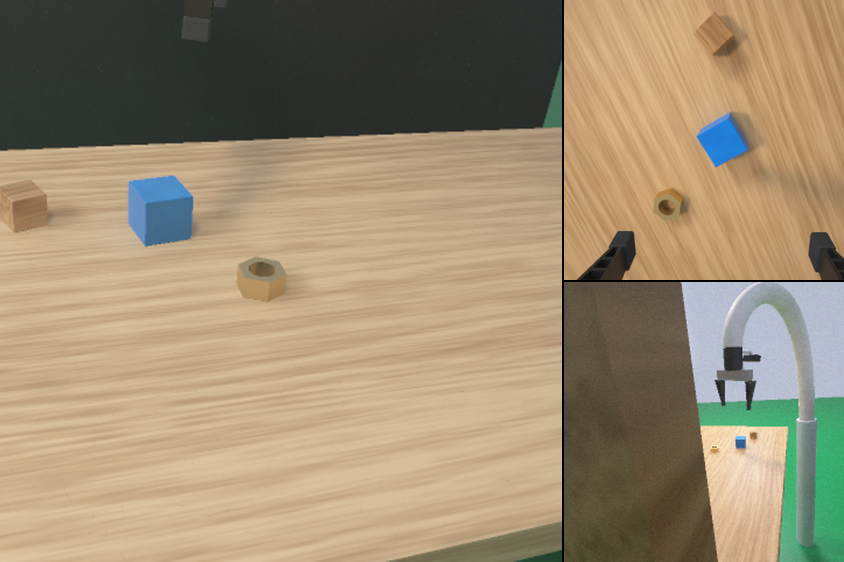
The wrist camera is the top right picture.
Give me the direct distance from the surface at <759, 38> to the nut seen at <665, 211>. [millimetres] 230 mm
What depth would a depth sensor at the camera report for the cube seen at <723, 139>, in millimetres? 297 mm
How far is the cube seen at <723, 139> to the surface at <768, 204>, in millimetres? 113 mm
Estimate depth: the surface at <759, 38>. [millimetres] 304 mm
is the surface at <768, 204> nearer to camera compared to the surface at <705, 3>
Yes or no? No
